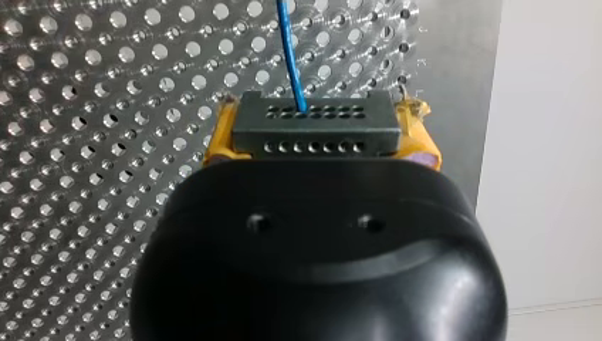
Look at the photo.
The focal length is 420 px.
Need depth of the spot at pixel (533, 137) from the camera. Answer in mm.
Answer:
1085 mm
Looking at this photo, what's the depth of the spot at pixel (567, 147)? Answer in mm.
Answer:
1107 mm
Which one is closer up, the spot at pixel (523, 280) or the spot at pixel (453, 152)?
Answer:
the spot at pixel (453, 152)
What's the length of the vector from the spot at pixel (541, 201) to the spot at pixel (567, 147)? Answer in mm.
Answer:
167 mm
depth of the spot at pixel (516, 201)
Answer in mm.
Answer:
1180 mm
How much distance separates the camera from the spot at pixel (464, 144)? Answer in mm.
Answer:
311 mm
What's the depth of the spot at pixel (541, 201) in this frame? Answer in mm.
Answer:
1187 mm
